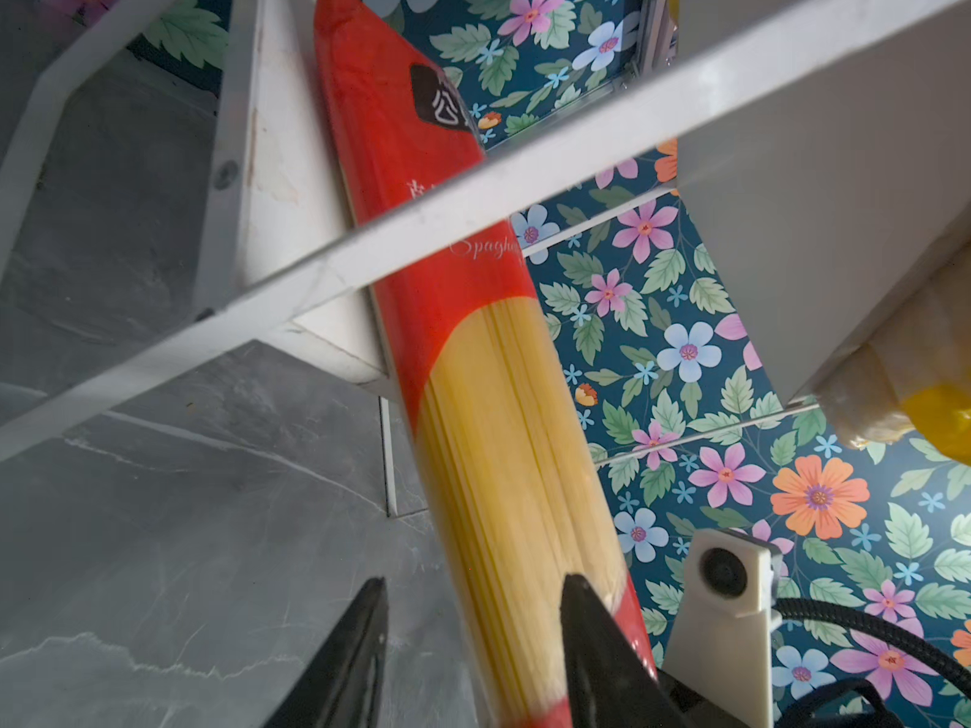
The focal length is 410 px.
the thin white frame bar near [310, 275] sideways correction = left: 3.2 centimeters
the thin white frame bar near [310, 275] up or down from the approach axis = up
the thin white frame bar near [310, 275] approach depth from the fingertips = 1.7 centimeters
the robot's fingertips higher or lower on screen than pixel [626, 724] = higher
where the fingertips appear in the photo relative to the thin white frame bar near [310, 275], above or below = below
